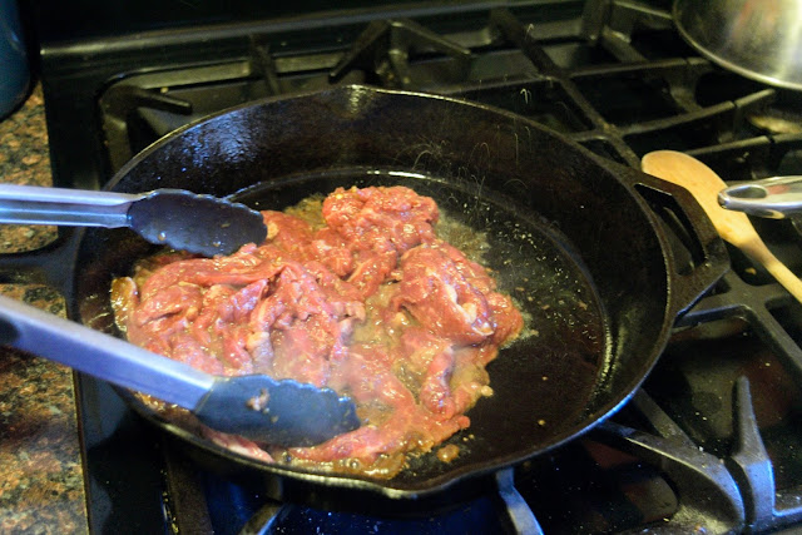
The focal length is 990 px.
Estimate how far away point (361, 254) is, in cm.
57.4
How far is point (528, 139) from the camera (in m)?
0.604
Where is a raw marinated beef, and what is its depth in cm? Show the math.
Location: (337, 318)
Opposite edges: (115, 285), (514, 337)
Size in pixels = √((514 − 115)² + (337 − 285)²) = 402 px
Real size ≈ 21.6 cm
Distance from the camera = focal length × real size / size in pixels = 990 × 21.6 / 402 = 53.2 cm
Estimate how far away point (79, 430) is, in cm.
44.0
